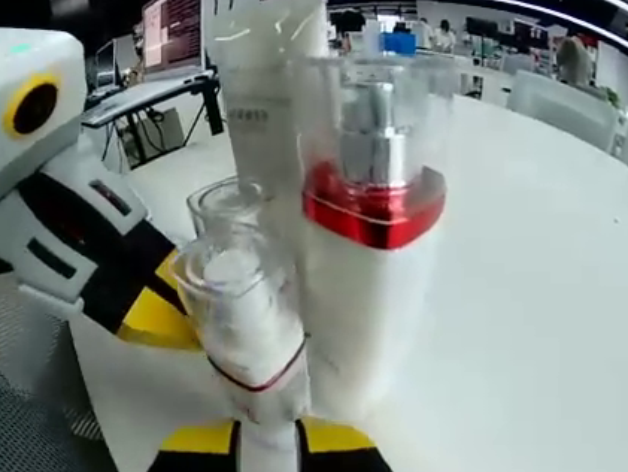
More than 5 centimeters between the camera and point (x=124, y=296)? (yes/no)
yes

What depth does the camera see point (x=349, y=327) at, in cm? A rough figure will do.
11 centimeters

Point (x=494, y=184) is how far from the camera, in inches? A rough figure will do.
15 inches

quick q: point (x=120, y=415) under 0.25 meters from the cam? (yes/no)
yes

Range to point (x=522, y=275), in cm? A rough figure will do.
23 centimeters

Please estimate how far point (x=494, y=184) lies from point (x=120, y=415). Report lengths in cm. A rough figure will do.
47 centimeters

